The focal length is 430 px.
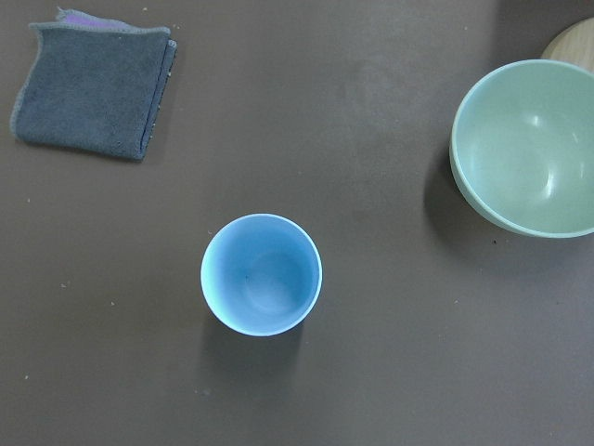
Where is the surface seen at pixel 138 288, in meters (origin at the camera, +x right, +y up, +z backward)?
(-0.132, -0.055, -0.356)

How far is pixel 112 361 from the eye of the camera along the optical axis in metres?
0.34

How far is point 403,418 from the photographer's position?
32.5cm

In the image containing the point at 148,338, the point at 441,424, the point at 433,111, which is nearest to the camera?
the point at 441,424

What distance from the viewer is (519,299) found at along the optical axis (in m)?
0.34

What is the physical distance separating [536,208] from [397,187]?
110mm

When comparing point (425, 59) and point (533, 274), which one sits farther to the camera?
point (425, 59)

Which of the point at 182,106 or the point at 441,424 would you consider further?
the point at 182,106

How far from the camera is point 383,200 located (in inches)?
14.20

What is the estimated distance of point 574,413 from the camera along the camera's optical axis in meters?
0.32

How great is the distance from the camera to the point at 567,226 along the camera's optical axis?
310mm

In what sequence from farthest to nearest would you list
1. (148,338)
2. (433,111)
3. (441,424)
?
(433,111)
(148,338)
(441,424)

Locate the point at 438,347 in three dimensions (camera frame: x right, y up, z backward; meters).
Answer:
(0.109, -0.098, -0.334)

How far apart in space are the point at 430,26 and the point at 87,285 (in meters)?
0.38

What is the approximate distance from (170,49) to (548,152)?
340 mm

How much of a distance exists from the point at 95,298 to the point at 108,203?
81mm

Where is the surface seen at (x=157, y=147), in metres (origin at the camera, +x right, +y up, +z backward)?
(-0.125, 0.066, -0.381)

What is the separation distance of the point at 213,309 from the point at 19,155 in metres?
0.26

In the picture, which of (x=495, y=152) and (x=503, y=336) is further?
(x=495, y=152)

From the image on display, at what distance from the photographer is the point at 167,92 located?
392mm

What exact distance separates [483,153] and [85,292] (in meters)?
0.35

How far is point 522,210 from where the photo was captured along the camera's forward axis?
344mm

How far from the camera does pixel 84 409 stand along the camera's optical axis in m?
0.34
